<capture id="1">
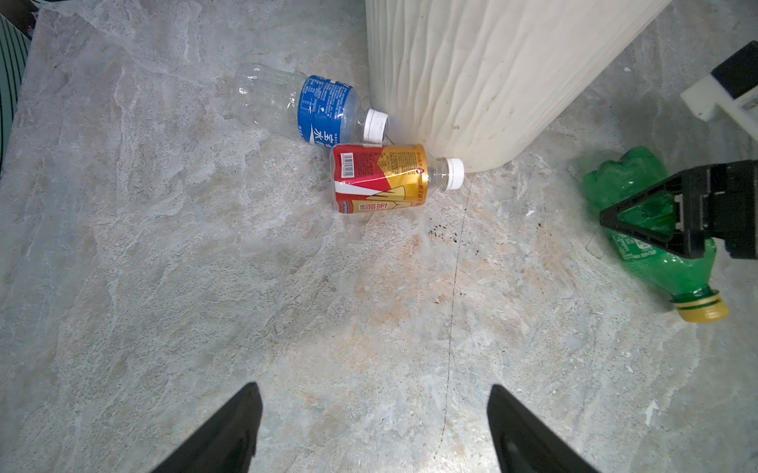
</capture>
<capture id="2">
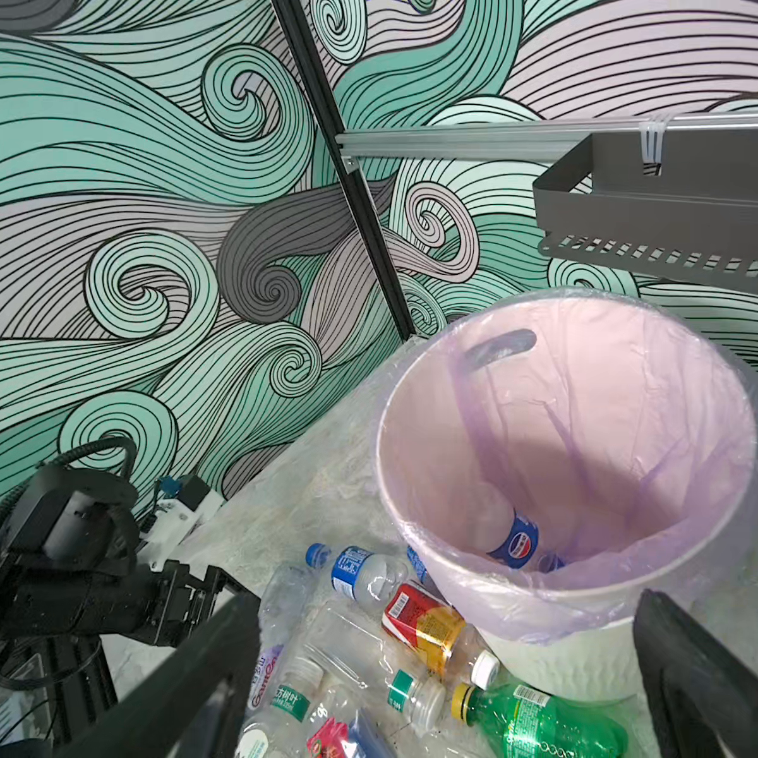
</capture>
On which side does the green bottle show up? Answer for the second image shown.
Right
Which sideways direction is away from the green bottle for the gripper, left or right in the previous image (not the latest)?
Left
